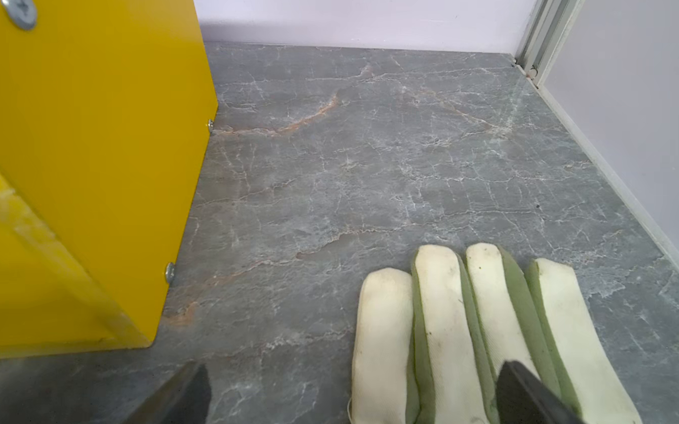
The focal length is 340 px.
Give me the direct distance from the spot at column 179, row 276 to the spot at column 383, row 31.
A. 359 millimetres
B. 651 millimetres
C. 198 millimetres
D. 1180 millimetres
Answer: A
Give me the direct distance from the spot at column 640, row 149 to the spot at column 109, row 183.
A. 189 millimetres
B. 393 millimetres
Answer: B
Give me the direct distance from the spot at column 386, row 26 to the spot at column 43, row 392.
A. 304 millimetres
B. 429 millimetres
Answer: B
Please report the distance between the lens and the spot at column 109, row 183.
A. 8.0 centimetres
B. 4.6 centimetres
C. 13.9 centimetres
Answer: C
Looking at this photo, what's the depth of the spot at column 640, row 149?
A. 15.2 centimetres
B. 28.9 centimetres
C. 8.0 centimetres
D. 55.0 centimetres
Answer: B
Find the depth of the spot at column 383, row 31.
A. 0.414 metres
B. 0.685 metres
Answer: A
